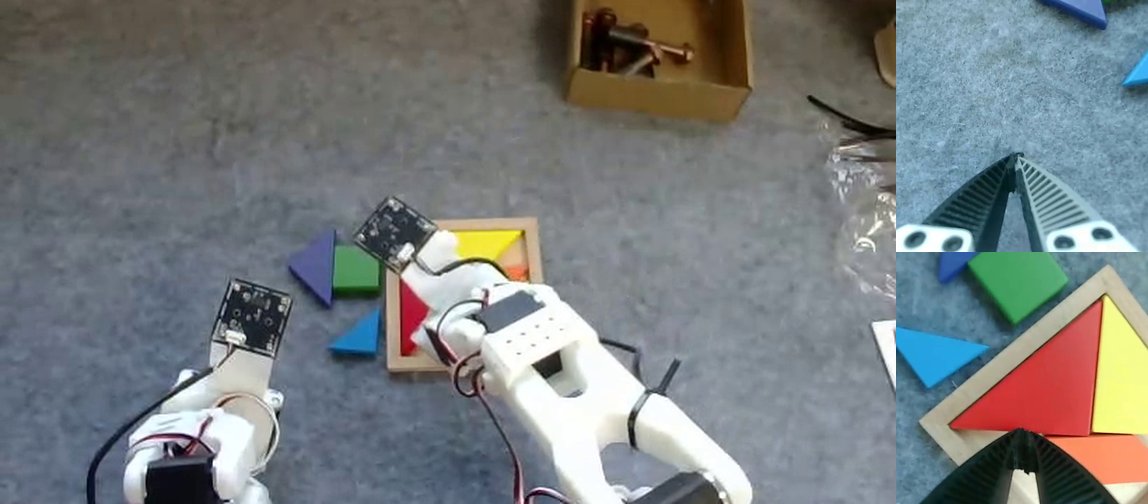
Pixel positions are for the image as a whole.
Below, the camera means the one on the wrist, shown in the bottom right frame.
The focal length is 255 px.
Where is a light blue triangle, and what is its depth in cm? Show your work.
Position in the image: (930, 353)
Opposite edges: (925, 385), (935, 335)
Size in pixels = sqrt((935 - 925)**2 + (385 - 335)**2) = 51 px
True size ~ 2.4 cm
Depth = focal length * true size / size in pixels = 255 * 2.4 / 51 = 12.0 cm
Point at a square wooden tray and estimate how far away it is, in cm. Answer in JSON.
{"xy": [1040, 327], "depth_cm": 12.5}
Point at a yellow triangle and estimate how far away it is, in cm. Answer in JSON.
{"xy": [1139, 388], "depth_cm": 13.3}
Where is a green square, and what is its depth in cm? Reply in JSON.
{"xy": [1018, 277], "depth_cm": 12.3}
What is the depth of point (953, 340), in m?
0.119
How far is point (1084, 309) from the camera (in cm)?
13.0
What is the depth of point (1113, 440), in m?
0.132
